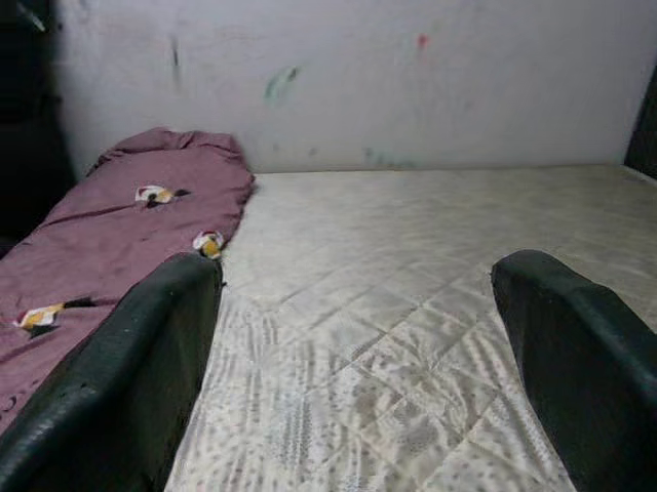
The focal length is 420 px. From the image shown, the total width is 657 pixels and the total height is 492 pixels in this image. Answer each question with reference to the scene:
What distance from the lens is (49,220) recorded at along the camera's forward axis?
972mm

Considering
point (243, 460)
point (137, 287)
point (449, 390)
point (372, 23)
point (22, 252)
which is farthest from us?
point (372, 23)

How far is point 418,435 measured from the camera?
1.635 ft

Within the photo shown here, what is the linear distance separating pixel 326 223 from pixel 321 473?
2.006 feet

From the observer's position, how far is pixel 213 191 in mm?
1079

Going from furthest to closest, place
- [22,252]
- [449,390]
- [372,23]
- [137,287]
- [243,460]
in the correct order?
[372,23]
[22,252]
[449,390]
[243,460]
[137,287]

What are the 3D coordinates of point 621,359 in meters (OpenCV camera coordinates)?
(0.044, 0.018, 0.063)

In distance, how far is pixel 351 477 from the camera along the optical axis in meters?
0.456

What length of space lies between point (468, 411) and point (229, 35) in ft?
3.622

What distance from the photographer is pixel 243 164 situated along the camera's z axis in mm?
1241

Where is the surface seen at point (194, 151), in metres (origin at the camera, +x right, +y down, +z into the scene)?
(-0.390, -0.261, 1.193)

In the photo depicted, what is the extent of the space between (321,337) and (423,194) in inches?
24.74

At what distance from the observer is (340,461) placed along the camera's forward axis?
0.472 meters

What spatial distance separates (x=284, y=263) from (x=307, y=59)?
662 millimetres

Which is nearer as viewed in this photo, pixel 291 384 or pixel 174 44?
pixel 291 384

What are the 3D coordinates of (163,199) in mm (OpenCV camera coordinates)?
(-422, -108, 1051)

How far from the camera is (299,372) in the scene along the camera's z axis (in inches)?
23.16

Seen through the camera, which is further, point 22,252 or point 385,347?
point 22,252

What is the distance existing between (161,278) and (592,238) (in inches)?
40.61

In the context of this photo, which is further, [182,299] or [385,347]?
[385,347]

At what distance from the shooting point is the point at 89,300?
0.702 m

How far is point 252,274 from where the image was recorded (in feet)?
2.662

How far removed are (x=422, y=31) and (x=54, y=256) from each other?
1075mm
